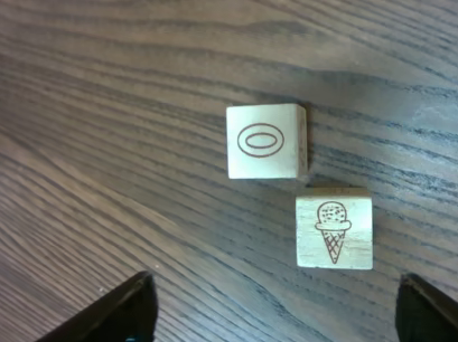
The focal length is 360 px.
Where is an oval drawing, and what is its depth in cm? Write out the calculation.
Location: (256, 132)
Opposite edges: (237, 140), (283, 140)
Span in pixels = 283 - 237 = 46 px
True span ≈ 1.9 cm
Distance from the camera = focal length · true span / span in pixels = 360 · 1.9 / 46 = 14.9 cm
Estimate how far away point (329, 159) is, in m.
0.17
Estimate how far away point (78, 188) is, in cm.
20.2
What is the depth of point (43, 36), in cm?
20.4
